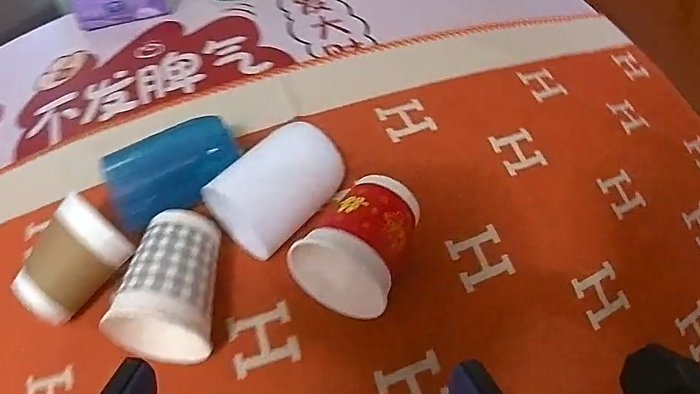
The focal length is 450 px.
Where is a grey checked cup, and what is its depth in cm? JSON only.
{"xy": [166, 284], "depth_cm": 26.5}
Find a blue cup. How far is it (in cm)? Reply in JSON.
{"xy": [166, 170], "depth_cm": 31.9}
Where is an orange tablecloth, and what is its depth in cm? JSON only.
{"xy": [569, 218], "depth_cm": 34.0}
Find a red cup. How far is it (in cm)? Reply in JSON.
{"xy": [361, 243], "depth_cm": 26.9}
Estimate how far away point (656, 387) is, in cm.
8.9
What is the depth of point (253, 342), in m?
0.310
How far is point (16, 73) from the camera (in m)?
0.509
